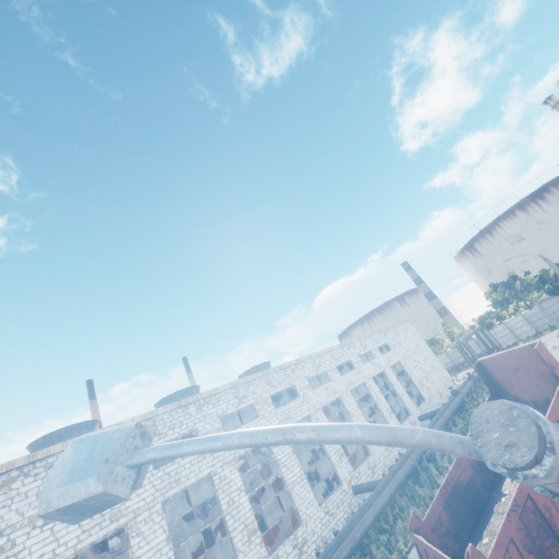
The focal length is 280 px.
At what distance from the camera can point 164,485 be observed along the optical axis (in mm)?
14742

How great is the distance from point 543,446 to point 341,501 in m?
24.2

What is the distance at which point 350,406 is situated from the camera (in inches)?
1013

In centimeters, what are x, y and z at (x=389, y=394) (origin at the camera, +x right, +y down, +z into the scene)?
(1462, 1532, 3728)

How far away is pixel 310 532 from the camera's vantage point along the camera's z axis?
17.3 m

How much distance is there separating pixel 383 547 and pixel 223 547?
16.3 metres

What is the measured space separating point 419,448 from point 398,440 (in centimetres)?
9

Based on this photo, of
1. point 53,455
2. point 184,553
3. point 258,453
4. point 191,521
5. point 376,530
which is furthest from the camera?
point 258,453

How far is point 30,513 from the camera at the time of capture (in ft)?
38.4

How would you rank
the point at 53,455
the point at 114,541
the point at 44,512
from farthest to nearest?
the point at 114,541 → the point at 53,455 → the point at 44,512

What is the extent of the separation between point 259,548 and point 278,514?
16.1 ft

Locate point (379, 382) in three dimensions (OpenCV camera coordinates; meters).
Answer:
(13.65, 14.01, 38.16)

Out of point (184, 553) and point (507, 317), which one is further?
point (507, 317)

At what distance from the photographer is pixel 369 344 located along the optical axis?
33812 mm

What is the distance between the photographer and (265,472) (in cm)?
3500

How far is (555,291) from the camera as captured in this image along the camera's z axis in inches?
1955

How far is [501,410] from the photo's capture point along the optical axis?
3.46 ft

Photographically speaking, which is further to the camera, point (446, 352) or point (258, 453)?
point (446, 352)

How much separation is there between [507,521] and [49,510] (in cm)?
970

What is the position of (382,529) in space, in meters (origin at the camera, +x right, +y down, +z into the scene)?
(5.69, 13.87, 15.49)

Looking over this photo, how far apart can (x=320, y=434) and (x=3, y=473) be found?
1785cm

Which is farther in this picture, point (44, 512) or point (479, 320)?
point (479, 320)

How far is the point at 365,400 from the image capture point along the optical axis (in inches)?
1565
